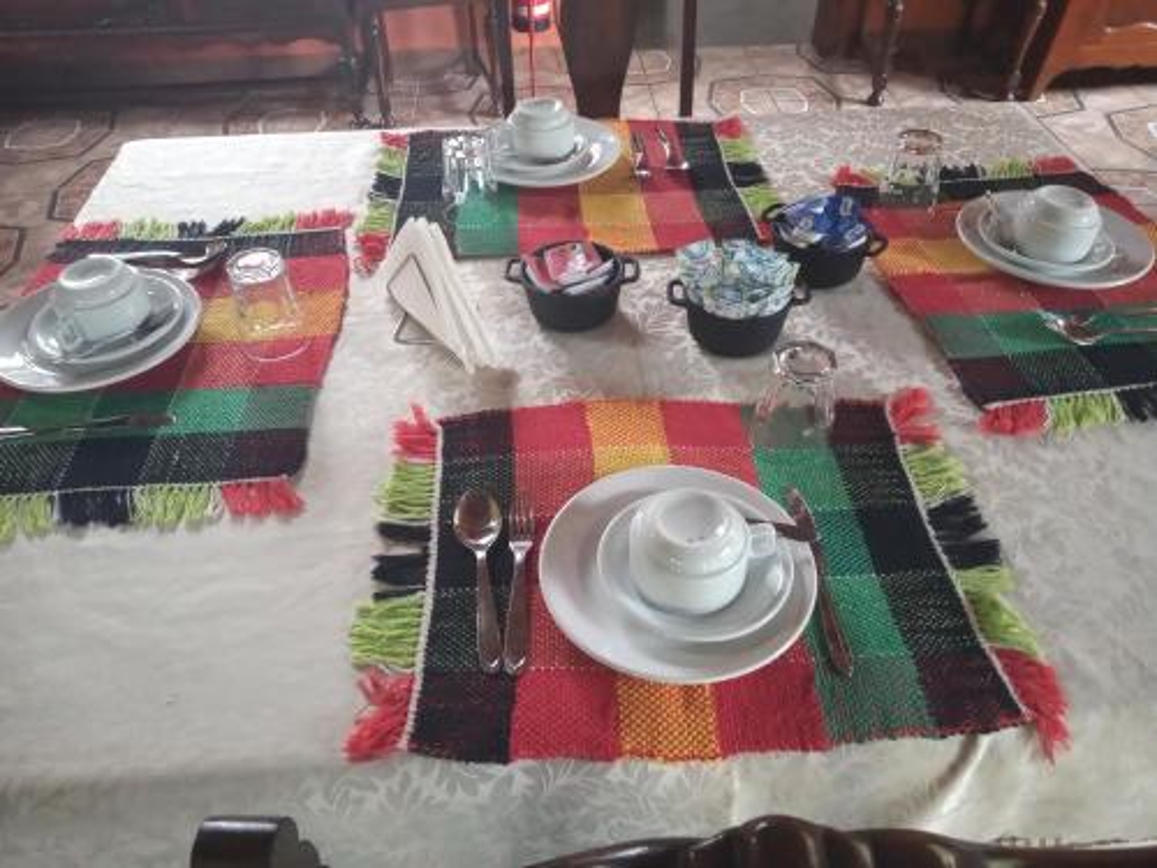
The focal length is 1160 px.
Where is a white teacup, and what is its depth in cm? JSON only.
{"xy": [693, 549], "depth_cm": 82.5}
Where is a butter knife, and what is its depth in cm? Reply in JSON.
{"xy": [822, 586], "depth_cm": 90.6}
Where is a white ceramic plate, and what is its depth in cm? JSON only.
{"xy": [618, 623], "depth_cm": 86.6}
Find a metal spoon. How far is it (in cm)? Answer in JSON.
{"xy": [480, 540], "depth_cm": 93.6}
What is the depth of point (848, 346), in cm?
115.1
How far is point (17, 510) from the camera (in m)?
0.981
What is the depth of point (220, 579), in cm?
93.1
